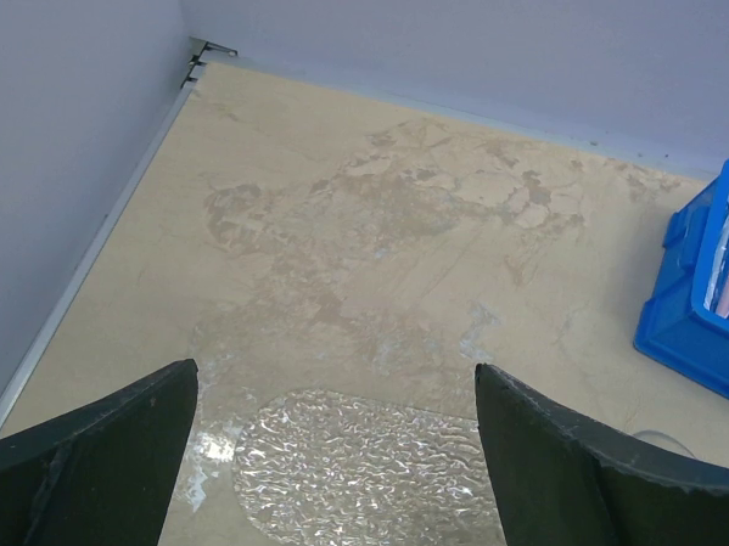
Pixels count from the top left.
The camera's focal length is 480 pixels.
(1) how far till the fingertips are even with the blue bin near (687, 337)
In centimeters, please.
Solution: About 15 cm.
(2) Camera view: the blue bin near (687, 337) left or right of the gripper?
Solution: I'd say right.
